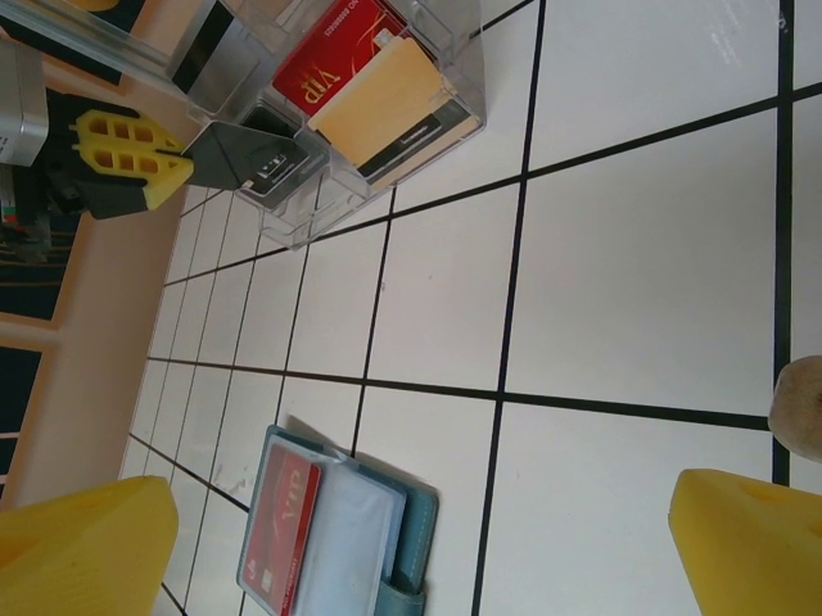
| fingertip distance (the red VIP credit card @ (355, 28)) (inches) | 9.5 |
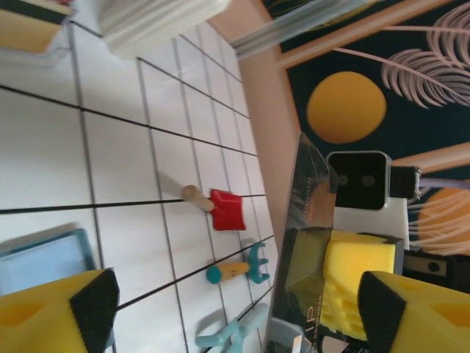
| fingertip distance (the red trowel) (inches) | 15.7 |
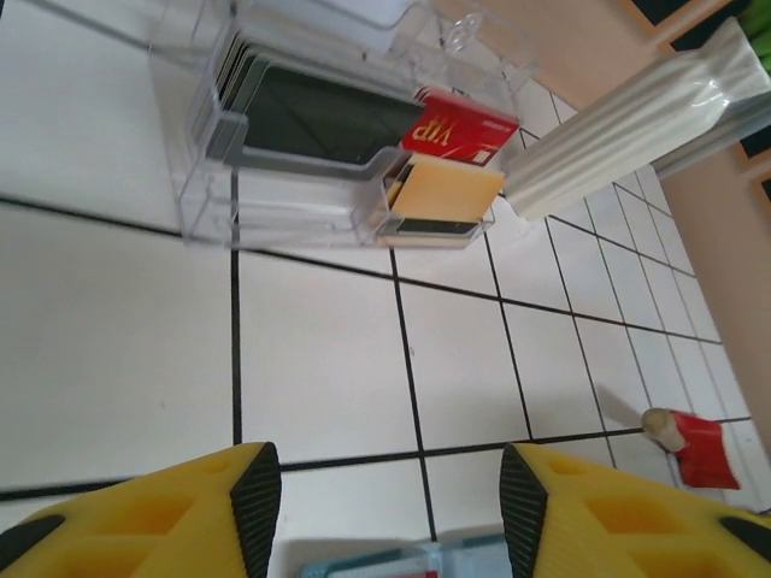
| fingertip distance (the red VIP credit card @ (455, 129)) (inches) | 8.4 |
